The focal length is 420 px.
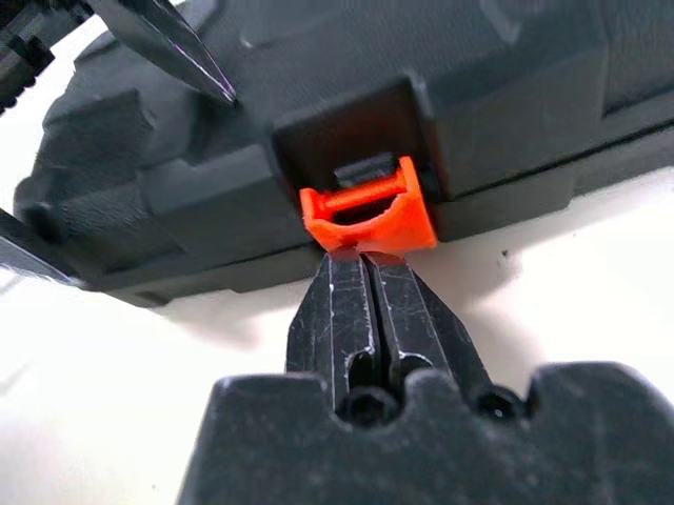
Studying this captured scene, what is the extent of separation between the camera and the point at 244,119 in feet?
0.35

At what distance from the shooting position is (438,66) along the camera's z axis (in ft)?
0.29

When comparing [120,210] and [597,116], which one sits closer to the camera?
[597,116]

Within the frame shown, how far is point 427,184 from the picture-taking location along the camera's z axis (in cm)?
11.0

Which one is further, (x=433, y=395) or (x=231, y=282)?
(x=231, y=282)

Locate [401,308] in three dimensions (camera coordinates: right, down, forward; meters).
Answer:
(0.011, 0.010, 0.069)

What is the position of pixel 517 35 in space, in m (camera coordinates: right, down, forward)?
(0.038, -0.045, 0.085)

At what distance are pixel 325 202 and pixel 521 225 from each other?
62 millimetres

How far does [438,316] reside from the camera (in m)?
0.07

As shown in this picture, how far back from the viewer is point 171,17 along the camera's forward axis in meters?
0.11

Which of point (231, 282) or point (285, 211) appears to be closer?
point (285, 211)

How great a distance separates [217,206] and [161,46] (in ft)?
0.15

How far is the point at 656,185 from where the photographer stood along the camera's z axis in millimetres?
115

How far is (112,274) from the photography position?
0.476 feet

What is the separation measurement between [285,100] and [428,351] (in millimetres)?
74

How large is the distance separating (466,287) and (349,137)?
0.183 feet

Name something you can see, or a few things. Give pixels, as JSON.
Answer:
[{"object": "orange latch", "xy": [369, 216]}]

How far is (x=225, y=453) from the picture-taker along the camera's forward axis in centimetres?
4.4
